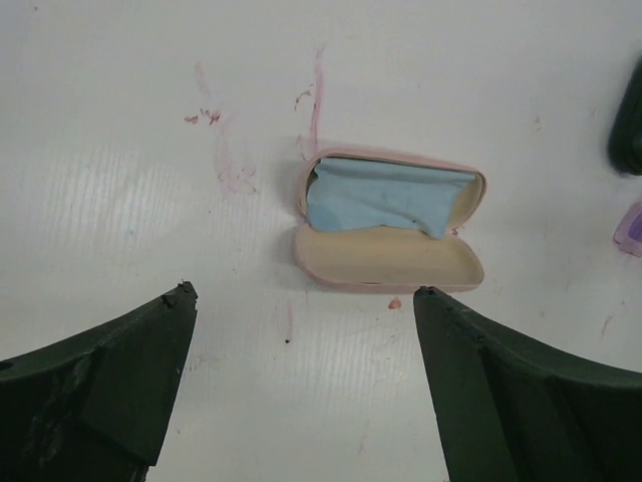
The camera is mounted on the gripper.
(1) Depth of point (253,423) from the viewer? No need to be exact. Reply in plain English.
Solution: The camera is separated from point (253,423) by 30 cm.
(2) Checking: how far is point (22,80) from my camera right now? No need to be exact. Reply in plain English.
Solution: In camera coordinates, point (22,80) has a depth of 25 cm.
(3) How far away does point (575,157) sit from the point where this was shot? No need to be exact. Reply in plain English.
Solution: Along the camera's viewing axis, point (575,157) is 42 cm out.
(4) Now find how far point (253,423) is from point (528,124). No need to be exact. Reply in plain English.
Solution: The estimated distance from point (253,423) to point (528,124) is 38 cm.
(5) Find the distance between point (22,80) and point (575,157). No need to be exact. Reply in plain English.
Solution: The direct distance between point (22,80) and point (575,157) works out to 49 cm.
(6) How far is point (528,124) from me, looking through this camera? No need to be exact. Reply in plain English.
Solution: Point (528,124) is at a depth of 39 cm.
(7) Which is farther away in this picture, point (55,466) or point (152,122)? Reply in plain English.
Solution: As for point (55,466) and point (152,122), the farther away is point (152,122).
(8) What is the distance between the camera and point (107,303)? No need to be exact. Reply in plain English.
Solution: Measured from the camera, point (107,303) is 26 cm away.
